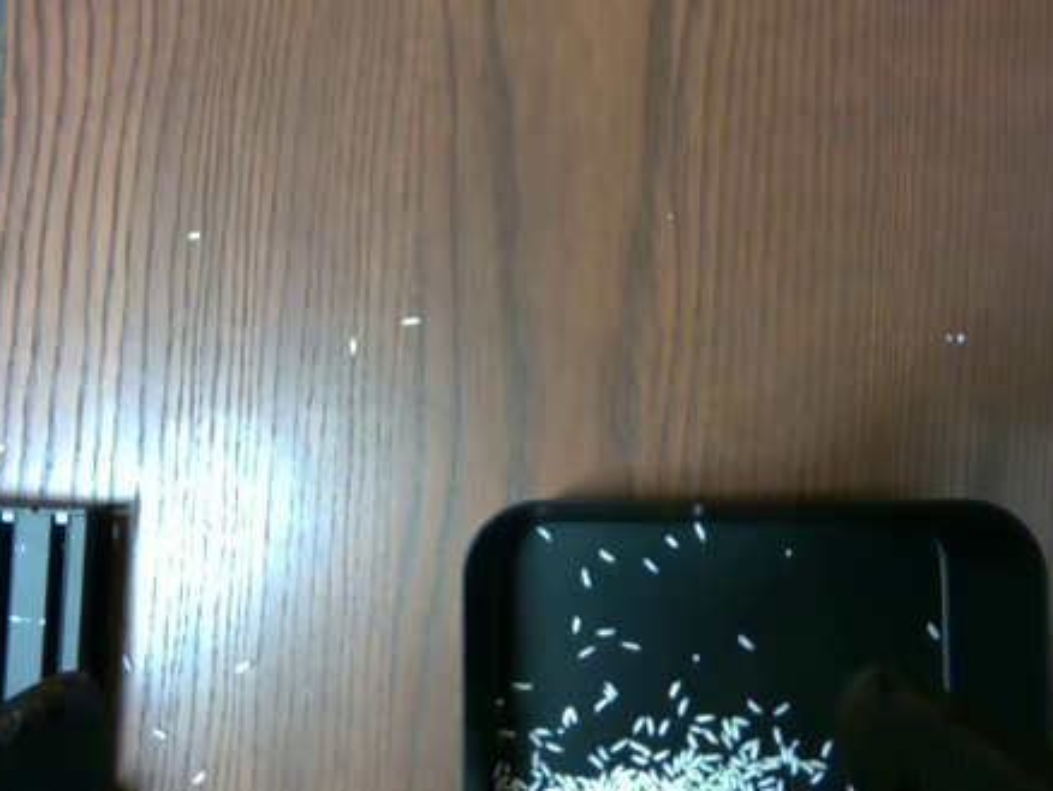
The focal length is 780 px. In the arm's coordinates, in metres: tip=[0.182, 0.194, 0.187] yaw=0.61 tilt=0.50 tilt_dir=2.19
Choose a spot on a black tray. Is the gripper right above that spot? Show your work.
Black tray: at (818, 578)
Going straight down, the gripper lands at: (473, 559)
Error right in the picture ≈ 0.127 m
Error up in the picture ≈ -0.009 m
Picture right, in the arm's axes = (cos(yaw), sin(yaw)) = (cos(0.61), sin(0.61)) = (0.820, 0.573)
Picture up, in the arm's axes = (-sin(yaw), cos(yaw)) = (-0.573, 0.820)
Move = error right × picture right + error up × picture up = 0.127 × (0.820, 0.573) + (-0.009) × (-0.573, 0.820) = (0.109, 0.065) m
Target = tip + move = (0.182, 0.194) + (0.109, 0.065) = (0.291, 0.259) m
Length of the move = √(0.109² + 0.065²) = 0.127 m
Lined up (within 0.02 m)? 0.127 ≥ 0.02, so no
